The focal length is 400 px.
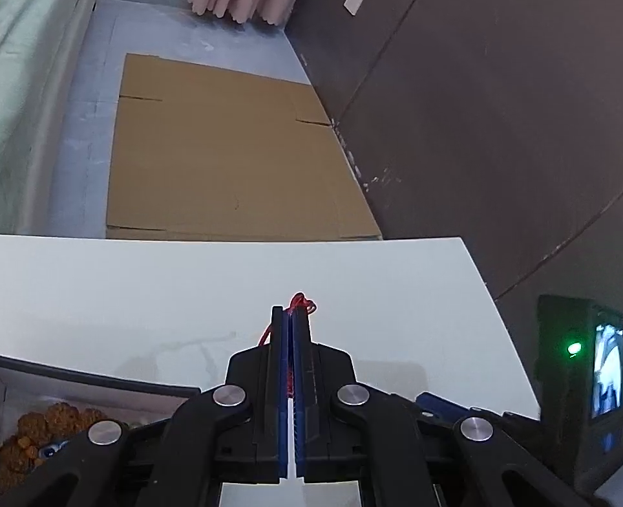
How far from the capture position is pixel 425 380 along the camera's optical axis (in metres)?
0.296

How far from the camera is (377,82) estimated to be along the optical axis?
1069 millimetres

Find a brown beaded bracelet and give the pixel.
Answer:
(52, 427)

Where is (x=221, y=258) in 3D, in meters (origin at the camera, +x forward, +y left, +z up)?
(0.278, 0.063, -0.004)

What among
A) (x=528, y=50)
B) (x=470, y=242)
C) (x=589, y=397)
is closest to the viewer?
(x=589, y=397)

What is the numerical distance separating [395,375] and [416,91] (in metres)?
0.849

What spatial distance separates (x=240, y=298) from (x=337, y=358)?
0.178 meters

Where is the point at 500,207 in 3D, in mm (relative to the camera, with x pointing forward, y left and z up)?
(750, -390, 88)

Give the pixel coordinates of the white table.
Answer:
(103, 293)

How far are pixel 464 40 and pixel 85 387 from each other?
37.93 inches

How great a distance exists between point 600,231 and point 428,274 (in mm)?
443

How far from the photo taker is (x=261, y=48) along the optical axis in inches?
55.43

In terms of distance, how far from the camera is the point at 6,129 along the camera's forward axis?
0.273 metres

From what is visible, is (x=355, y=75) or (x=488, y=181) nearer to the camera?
(x=488, y=181)

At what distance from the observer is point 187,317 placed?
24.3 cm

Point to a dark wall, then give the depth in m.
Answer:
[544, 62], 0.623 m

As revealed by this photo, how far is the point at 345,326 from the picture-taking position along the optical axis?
0.967 ft

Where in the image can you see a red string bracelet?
(299, 303)

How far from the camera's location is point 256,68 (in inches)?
51.25

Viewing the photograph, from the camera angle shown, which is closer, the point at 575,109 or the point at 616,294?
the point at 616,294

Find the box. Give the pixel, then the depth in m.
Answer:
(79,383), 0.148 m

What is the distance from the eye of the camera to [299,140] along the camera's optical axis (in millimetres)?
1155
